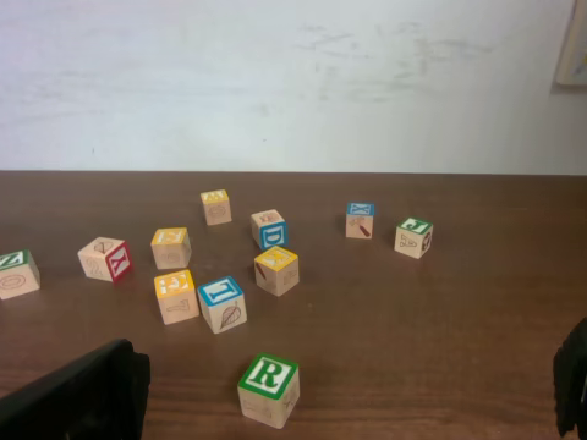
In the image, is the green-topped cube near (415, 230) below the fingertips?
no
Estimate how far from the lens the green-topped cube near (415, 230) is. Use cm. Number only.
42.1
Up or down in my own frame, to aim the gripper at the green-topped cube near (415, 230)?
down
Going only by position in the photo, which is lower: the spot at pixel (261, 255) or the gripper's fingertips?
the gripper's fingertips
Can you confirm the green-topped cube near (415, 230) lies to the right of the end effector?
yes
